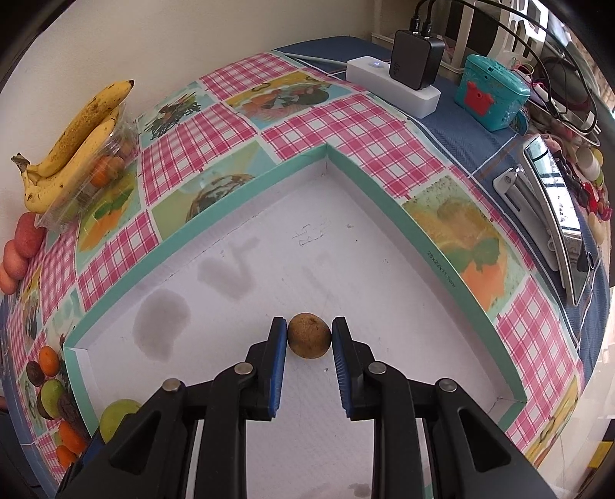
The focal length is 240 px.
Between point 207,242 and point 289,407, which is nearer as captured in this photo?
point 289,407

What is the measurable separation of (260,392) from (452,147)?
240 mm

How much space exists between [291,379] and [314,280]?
61 mm

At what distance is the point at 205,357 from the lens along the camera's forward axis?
13.1cm

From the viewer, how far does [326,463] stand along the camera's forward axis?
104 mm

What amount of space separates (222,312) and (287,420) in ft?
0.256

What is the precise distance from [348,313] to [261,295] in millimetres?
53

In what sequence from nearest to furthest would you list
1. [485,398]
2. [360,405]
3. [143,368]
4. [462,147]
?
[360,405] → [485,398] → [143,368] → [462,147]

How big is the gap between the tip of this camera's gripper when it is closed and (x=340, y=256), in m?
0.049

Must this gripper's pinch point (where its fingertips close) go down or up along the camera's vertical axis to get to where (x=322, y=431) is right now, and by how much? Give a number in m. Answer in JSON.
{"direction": "down", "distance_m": 0.061}

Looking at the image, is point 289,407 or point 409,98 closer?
point 289,407

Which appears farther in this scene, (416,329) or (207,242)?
(207,242)

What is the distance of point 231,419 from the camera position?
0.053 meters

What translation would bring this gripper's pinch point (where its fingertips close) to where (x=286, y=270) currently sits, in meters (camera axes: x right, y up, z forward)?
(-0.014, 0.032, 0.017)

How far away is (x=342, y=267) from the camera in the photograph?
0.144 m

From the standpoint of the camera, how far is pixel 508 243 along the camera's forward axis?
0.141 m

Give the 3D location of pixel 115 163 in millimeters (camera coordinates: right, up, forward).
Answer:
(-215, 113, 181)

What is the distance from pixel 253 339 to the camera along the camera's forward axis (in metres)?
0.133

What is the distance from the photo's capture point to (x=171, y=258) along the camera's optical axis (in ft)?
0.464

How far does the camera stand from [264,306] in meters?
0.140

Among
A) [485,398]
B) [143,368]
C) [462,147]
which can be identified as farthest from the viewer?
[462,147]

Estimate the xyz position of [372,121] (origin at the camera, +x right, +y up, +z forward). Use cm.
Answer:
(6.0, 13.0, 18.0)

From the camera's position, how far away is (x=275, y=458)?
10.7 centimetres

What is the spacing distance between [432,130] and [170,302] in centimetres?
26.6

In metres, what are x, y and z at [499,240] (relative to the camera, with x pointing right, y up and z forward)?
(0.154, 0.018, 0.142)

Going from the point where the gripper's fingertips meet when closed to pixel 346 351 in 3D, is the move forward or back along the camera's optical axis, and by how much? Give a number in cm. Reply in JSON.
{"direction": "back", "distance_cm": 4.2}

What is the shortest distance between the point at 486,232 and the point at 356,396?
16.3 centimetres
